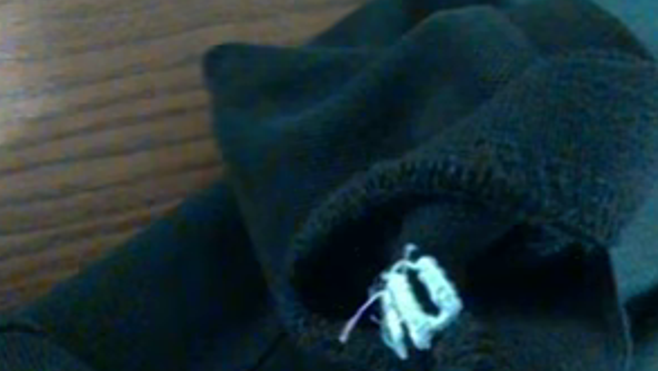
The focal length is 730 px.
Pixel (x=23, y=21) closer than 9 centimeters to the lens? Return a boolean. false
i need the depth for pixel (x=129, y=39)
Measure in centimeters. The depth of pixel (x=129, y=39) is 17 centimeters.
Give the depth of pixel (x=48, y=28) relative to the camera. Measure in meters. In this image, the depth of pixel (x=48, y=28) is roughly 0.17 meters.
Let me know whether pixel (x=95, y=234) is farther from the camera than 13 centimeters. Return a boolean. true
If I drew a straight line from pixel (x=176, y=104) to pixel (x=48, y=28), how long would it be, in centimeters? Measured point to point, pixel (x=176, y=104) and pixel (x=48, y=28) are 3 centimeters apart.
